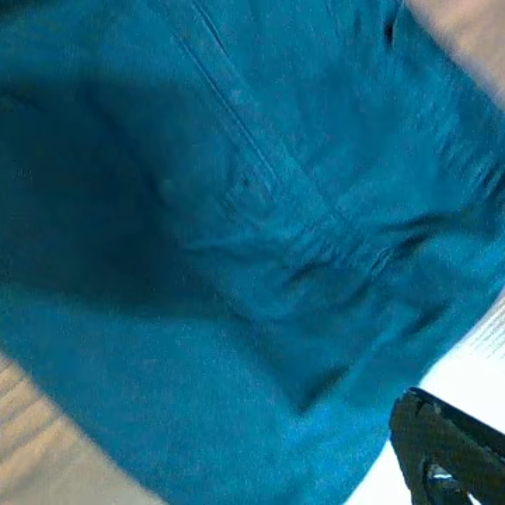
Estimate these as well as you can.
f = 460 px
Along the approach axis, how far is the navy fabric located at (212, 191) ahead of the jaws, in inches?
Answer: 6.5
